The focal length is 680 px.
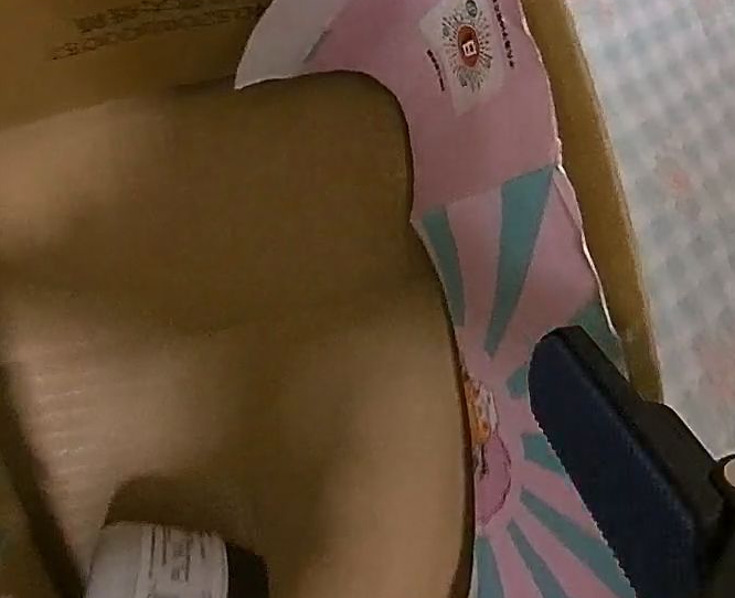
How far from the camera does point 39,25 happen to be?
14.5 centimetres

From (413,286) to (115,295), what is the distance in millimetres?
101

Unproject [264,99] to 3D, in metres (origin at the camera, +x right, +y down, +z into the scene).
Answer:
(-0.035, -0.069, 0.226)

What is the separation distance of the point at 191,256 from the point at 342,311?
0.176ft

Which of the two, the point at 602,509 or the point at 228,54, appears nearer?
the point at 602,509

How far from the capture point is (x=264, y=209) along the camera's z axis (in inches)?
8.83

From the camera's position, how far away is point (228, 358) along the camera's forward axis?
0.220 meters

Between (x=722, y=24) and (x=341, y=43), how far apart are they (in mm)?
236

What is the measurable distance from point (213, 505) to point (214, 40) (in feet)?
0.494

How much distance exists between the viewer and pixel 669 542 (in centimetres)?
7.7

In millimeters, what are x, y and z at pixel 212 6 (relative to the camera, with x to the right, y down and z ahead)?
(-41, -78, 167)

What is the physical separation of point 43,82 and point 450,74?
0.119 m

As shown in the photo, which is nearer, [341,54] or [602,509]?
[602,509]

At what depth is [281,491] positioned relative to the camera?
0.225m

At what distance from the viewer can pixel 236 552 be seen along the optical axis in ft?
0.644

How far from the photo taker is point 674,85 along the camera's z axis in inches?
11.52

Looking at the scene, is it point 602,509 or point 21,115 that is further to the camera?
point 21,115

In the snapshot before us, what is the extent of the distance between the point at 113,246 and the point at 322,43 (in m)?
0.094

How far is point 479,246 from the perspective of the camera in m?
0.196

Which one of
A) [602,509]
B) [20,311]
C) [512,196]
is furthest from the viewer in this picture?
[20,311]

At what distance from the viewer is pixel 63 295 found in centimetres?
20.4

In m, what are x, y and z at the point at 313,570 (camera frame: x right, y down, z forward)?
(-0.015, 0.097, 0.228)

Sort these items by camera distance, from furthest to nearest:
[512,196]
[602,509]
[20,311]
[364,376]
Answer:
[364,376] → [20,311] → [512,196] → [602,509]
